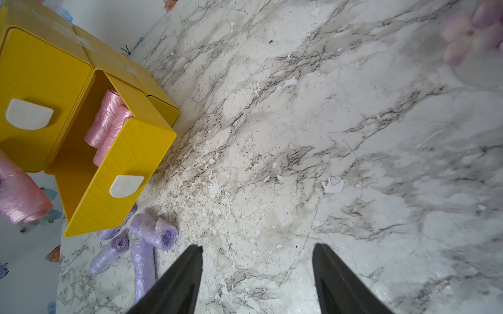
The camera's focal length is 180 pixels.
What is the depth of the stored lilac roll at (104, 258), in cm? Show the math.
True size ≈ 10.5 cm
Endpoints: (90, 272), (126, 237)
Size in pixels = √((126 - 90)² + (272 - 237)²) = 50 px
Depth = focal length · true size / size in pixels = 180 · 10.5 / 50 = 37.8 cm
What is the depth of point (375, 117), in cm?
20.9
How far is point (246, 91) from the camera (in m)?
0.31
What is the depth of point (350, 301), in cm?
6.1
